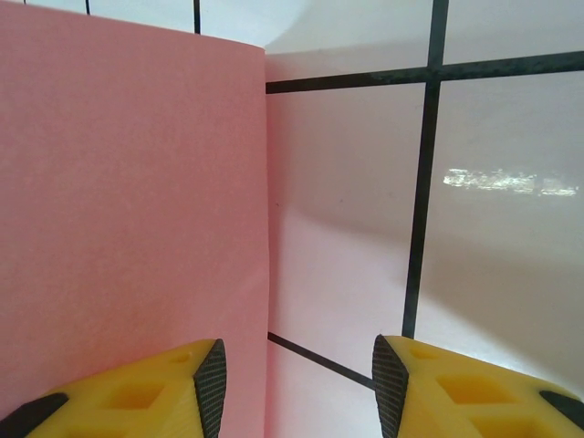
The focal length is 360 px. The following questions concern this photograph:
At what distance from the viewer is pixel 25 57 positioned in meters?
0.06

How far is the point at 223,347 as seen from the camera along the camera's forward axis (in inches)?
3.79

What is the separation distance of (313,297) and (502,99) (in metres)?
0.09

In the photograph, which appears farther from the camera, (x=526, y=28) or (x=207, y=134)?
(x=207, y=134)

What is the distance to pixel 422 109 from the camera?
98mm

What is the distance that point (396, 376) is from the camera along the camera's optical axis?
0.08m

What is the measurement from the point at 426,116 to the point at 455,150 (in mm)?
12

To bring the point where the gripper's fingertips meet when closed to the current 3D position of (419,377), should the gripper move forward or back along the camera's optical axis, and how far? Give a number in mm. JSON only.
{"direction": "back", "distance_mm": 25}

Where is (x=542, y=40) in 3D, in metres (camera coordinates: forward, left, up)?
(0.079, -0.055, 0.040)

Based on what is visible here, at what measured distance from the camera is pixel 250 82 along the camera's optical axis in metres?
0.12

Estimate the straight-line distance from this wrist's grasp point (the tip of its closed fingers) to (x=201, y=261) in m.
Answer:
0.04

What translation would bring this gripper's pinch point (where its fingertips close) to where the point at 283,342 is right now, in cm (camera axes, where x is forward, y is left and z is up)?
(5.6, 0.6, -1.5)

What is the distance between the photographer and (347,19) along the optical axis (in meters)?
0.11

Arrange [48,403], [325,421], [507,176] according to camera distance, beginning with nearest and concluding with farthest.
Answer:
[48,403] → [507,176] → [325,421]

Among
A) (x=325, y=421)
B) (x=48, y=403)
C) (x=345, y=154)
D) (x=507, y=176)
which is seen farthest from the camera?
(x=325, y=421)

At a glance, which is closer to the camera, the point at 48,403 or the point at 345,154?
the point at 48,403

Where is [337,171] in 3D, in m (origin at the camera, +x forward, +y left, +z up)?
(0.118, -0.015, 0.017)

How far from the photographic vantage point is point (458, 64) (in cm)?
9.0

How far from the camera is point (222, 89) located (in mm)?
104

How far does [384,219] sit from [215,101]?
0.199 feet

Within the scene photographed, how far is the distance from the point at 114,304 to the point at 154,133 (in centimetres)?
4.0

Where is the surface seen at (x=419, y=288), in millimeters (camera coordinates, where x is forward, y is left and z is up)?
(107, -38, -20)

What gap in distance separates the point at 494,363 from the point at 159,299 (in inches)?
3.59

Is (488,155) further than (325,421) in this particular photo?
No

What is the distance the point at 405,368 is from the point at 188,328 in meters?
0.06

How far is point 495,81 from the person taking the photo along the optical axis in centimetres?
8.6

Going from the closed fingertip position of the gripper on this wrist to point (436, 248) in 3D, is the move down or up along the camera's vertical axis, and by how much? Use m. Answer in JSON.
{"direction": "up", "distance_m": 0.027}
